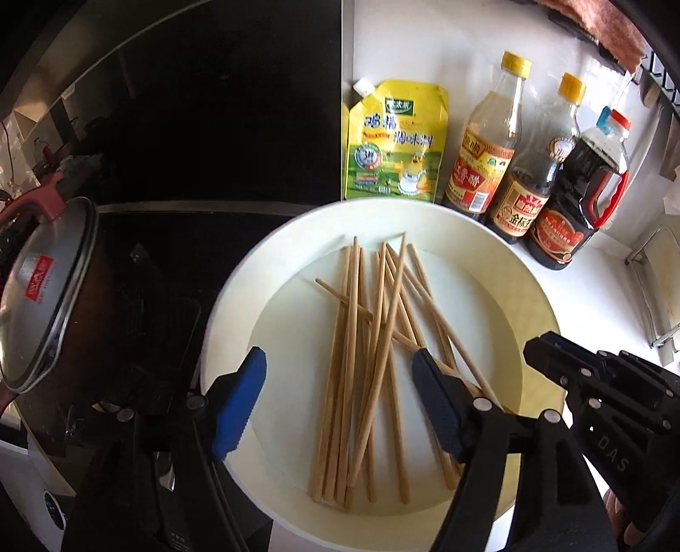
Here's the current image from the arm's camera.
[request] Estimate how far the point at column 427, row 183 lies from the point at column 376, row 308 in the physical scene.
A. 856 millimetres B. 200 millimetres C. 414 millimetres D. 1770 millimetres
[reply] B
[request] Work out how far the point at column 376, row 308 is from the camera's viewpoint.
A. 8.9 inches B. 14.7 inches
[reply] A
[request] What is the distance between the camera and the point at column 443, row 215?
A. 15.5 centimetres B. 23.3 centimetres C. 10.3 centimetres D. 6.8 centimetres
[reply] B
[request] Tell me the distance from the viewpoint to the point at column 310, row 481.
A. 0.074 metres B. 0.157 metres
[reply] B
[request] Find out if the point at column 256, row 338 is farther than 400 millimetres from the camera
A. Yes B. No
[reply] B
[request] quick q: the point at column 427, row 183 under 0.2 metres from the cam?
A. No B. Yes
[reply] A
